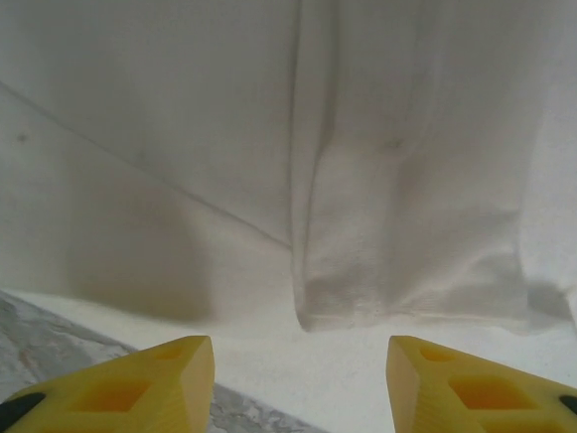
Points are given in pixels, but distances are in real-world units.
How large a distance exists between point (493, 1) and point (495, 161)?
0.043 metres

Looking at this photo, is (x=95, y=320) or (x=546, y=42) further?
(x=95, y=320)

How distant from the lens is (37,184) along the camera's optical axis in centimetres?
8.5

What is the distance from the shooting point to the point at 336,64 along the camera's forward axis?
0.083m

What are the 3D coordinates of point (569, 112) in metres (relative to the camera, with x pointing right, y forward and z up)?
(0.077, 0.104, 0.028)

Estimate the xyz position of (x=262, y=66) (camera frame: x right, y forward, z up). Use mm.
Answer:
(-5, 80, 31)

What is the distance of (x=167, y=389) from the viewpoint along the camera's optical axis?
66mm

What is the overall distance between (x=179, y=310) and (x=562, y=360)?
202 mm

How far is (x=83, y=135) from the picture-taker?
8.1 centimetres

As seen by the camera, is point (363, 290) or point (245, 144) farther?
point (363, 290)

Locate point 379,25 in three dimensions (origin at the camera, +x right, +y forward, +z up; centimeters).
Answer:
(1.9, 8.0, 4.0)

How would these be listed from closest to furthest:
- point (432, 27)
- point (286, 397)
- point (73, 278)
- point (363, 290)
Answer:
1. point (432, 27)
2. point (73, 278)
3. point (363, 290)
4. point (286, 397)

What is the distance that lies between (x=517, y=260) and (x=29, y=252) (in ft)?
0.502

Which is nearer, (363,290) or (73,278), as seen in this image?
(73,278)

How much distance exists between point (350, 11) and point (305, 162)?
3.5 cm

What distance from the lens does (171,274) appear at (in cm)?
10.9

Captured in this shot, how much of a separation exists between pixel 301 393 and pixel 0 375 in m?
0.107

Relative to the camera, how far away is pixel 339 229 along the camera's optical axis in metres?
0.112

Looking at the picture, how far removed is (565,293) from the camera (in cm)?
16.1

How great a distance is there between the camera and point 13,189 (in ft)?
0.277

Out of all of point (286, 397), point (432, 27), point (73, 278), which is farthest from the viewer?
point (286, 397)

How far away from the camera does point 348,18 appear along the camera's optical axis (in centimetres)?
7.8

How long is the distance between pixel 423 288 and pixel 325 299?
35 millimetres
